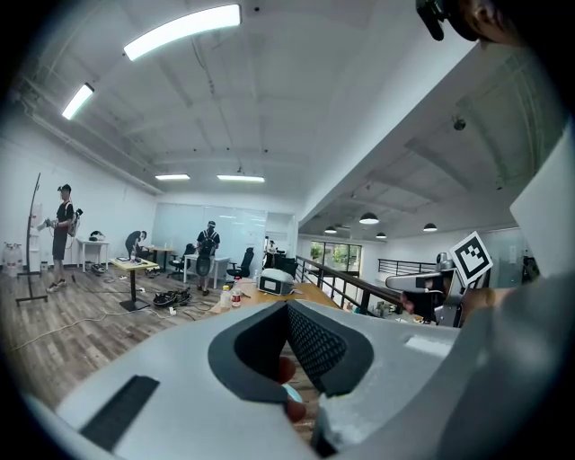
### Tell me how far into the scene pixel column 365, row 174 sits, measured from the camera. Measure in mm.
1374 millimetres.

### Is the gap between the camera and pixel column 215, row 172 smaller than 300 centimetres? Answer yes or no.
No.

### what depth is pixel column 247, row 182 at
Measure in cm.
442.1 centimetres.

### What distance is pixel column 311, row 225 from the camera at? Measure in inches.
267.3 inches.

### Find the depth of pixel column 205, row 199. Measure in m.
4.237 metres.

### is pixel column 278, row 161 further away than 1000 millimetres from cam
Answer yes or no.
Yes.

